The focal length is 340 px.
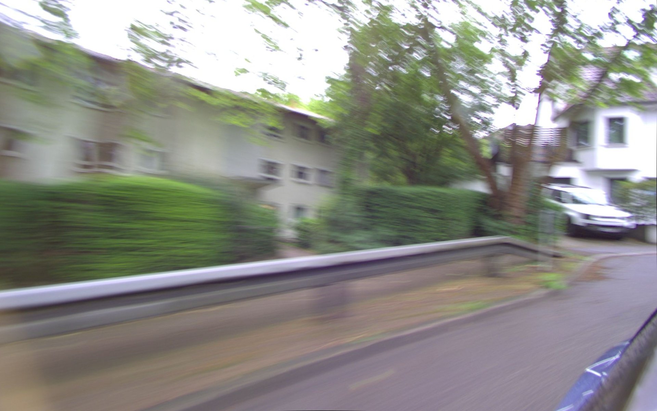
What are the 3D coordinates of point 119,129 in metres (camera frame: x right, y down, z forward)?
(-3.40, -1.15, 5.64)

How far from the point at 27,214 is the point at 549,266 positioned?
9.44 metres

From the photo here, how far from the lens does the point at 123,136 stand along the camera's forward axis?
19.0ft

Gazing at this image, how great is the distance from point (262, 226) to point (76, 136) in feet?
33.6

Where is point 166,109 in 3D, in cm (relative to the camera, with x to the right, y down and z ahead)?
(-261, -148, 564)

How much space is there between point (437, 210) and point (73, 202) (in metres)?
8.17

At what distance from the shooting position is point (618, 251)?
10324mm

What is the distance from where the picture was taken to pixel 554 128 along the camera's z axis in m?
18.3

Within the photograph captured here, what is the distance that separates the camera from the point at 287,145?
2185cm

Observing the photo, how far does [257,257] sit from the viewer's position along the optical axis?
327 inches

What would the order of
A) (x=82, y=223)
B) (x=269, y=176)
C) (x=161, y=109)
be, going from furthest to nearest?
(x=269, y=176), (x=161, y=109), (x=82, y=223)

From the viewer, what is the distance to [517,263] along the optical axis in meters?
7.50

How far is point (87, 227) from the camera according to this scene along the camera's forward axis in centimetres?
389

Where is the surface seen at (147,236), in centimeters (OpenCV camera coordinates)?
(-222, 42, 426)

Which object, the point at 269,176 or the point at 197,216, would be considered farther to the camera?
the point at 269,176

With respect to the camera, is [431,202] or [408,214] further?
[431,202]

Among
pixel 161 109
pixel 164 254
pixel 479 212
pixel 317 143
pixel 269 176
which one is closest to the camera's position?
pixel 164 254

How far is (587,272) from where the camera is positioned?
721cm

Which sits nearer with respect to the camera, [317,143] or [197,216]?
[197,216]

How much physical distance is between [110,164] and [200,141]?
1227cm

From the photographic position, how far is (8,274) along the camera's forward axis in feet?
13.6

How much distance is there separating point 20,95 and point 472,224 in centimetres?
1298

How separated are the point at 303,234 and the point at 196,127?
7672mm
